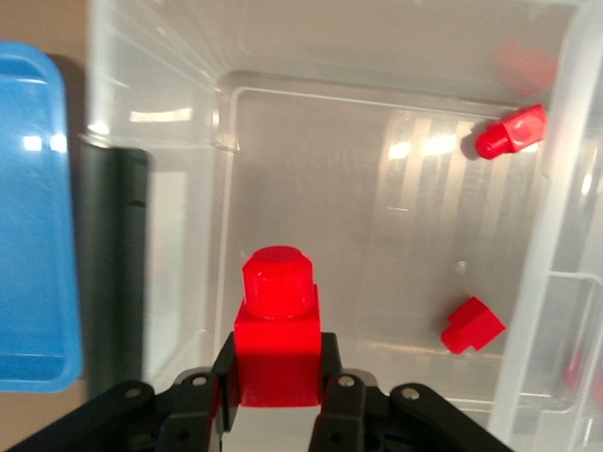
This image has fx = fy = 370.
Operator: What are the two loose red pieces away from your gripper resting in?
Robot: A clear plastic bin
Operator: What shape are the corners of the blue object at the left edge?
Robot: Its corners are rounded.
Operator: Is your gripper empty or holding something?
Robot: Holding something
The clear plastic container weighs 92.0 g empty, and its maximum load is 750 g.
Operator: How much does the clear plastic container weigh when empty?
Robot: 92.0 g
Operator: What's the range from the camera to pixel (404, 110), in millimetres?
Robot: About 346 mm
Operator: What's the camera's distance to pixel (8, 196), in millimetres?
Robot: About 361 mm
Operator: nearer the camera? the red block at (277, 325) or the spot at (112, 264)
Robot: The red block
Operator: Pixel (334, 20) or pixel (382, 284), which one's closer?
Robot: Pixel (334, 20)
